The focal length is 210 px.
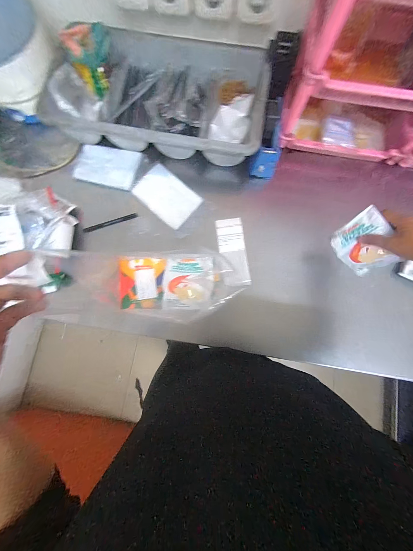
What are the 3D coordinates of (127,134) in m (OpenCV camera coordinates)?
(-0.186, -0.330, 0.494)

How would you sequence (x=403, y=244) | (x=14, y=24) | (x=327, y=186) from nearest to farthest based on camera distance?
(x=403, y=244) → (x=14, y=24) → (x=327, y=186)

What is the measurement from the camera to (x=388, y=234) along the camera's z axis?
36.8 centimetres

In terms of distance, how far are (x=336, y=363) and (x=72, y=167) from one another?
866 millimetres

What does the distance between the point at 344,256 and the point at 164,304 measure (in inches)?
14.65

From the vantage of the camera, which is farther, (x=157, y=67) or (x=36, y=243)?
(x=157, y=67)

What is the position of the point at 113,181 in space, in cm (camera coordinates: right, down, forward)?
(-22.8, -23.1, 51.9)

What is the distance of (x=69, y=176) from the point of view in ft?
1.725

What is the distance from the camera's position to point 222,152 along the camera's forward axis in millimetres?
470

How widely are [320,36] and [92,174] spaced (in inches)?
20.34

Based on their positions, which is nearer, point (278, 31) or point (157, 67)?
point (278, 31)

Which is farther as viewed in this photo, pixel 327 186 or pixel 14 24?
pixel 327 186

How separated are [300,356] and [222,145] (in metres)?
0.620

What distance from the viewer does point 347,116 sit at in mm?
540

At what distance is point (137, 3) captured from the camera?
0.410 m

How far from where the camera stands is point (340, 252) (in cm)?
43.1

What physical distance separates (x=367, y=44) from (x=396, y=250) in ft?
1.277

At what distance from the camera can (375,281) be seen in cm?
54.4

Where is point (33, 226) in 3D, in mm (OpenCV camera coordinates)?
(-350, -99, 426)

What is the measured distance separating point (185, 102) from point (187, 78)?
0.071 m

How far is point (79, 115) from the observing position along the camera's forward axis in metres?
0.496

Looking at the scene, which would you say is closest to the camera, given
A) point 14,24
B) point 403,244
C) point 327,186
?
point 403,244

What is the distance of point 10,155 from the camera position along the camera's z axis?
57.9 centimetres
